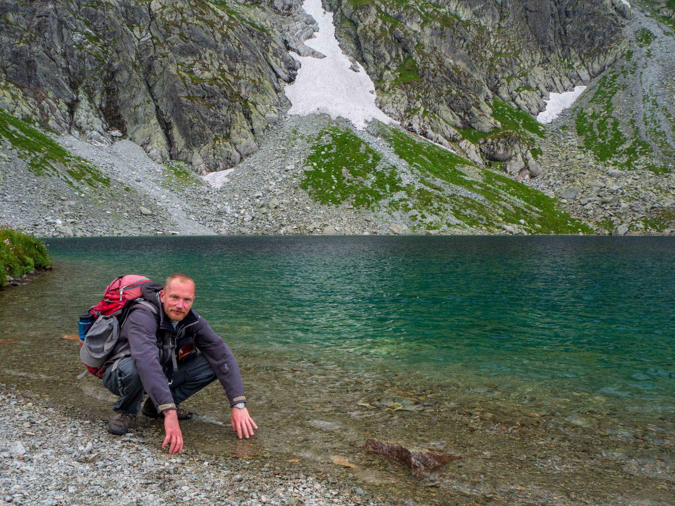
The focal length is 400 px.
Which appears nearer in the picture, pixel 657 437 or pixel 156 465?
pixel 156 465

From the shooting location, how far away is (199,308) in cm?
2061

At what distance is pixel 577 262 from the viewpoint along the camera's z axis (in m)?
42.8

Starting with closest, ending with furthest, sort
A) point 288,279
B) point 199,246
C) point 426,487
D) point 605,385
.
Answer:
1. point 426,487
2. point 605,385
3. point 288,279
4. point 199,246

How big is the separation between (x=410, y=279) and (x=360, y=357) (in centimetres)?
1806

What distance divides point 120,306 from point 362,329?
11875 mm

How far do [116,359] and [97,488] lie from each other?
2.04m

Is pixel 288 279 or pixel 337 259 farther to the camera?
pixel 337 259

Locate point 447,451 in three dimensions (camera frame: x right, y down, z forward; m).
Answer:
(2.04, 3.66, 7.42)

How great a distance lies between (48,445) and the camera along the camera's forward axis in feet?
21.7

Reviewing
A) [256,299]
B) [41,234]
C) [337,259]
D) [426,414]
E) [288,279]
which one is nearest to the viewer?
[426,414]

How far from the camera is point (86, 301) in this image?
68.5 feet

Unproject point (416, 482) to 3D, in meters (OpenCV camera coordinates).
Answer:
(1.23, 3.58, 6.26)

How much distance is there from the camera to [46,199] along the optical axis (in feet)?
256

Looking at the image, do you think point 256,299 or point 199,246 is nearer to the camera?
point 256,299

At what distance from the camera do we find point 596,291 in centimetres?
2614

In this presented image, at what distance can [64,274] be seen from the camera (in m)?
30.3

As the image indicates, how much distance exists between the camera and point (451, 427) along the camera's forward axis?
27.9 ft

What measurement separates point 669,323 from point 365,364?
50.5 ft

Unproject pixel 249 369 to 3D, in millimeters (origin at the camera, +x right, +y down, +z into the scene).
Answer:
(-2643, 3516, 12123)

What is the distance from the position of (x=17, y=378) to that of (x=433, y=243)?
6311 cm

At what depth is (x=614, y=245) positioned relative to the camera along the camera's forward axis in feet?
224

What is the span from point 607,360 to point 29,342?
1926 cm
